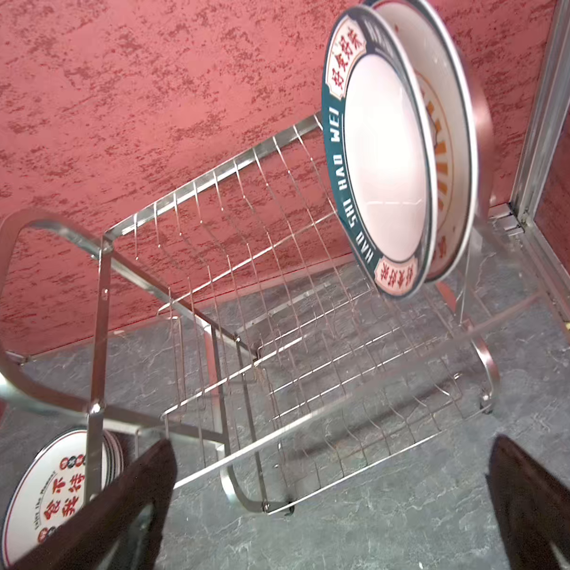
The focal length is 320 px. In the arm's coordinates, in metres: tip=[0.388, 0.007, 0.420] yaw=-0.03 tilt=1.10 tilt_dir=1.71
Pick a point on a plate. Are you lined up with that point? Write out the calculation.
Plate: at (378, 139)
Going straight down, the gripper lands at: (422, 506)
Gap right in the image ~ 0.023 m (as if seen from straight overhead; perspective puts the point's pixel left of the landing spot)
Gap up in the image ~ 0.212 m
Image right, in the arm's axes = (cos(yaw), sin(yaw)) = (cos(-0.03), sin(-0.03)) = (1.000, -0.030)
Image up, in the arm's axes = (-sin(yaw), cos(yaw)) = (0.030, 1.000)
Move = gap right * image right + gap up * image up = 0.023 * (1.000, -0.030) + 0.212 * (0.030, 1.000) = (0.029, 0.211) m
Target = tip + move = (0.388, 0.007) + (0.029, 0.211) = (0.417, 0.218) m
Distance to move = sqrt(0.029**2 + 0.211**2) = 0.213 m
Lined up (within 0.02 m)? 0.213 >= 0.02, so no
